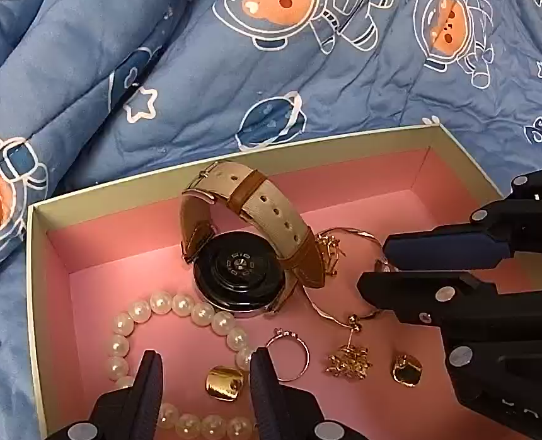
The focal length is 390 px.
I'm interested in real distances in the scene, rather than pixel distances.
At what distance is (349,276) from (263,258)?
43 millimetres

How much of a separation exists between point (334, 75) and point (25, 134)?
184mm

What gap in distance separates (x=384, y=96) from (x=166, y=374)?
0.733ft

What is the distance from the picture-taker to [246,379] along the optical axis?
141 millimetres

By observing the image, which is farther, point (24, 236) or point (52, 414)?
point (24, 236)

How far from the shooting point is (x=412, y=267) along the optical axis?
16.4cm

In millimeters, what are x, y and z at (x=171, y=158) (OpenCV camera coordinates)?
(-56, -36, 216)

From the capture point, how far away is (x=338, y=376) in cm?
14.6

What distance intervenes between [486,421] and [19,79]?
26.1cm

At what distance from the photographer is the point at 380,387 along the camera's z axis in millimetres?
145

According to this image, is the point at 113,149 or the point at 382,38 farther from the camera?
the point at 382,38

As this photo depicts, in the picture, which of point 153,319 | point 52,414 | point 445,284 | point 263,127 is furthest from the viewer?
point 263,127

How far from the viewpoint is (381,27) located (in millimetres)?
229

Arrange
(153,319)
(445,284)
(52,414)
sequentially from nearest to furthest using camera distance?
(52,414)
(445,284)
(153,319)

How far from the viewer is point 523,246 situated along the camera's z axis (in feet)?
0.422

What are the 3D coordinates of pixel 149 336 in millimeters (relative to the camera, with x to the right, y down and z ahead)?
(-49, 47, 147)

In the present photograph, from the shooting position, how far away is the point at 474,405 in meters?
0.085

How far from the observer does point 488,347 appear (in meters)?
0.087

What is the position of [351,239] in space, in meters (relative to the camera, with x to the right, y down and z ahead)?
(0.040, 0.009, 0.191)

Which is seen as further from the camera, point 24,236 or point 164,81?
point 164,81

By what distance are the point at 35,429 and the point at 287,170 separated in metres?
0.150

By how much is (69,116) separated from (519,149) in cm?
31.3

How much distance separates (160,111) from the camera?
0.197 m
